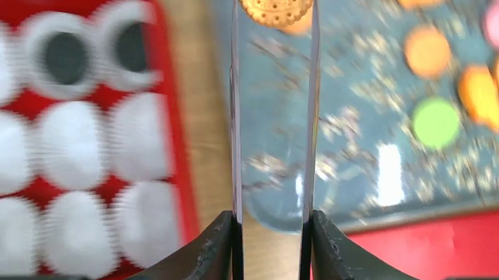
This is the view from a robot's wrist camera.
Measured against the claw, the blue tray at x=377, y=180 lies right.
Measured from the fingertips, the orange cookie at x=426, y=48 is 0.257 meters away.
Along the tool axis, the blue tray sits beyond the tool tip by 0.123 meters.
